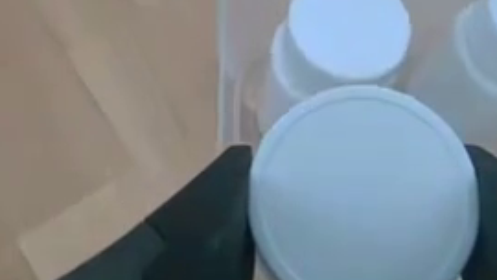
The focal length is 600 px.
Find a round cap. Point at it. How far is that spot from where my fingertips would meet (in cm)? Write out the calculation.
Where the fingertips would meet: at (345, 191), depth ≈ 10.9 cm
Round cap: at (365, 183), depth ≈ 8.8 cm
Forward = object depth - fingertip depth = 8.8 - 10.9 = -2.1 cm
Right of the fingertips ≈ 0.1 cm
Down from the fingertips ≈ -0.5 cm
Distance = sqrt(forward^2 + right^2 + down^2) = sqrt((-2.1)^2 + 0.1^2 + (-0.5)^2) = 2.2 cm
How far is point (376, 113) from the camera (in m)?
0.092
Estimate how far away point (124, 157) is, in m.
0.217
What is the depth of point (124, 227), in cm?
20.8
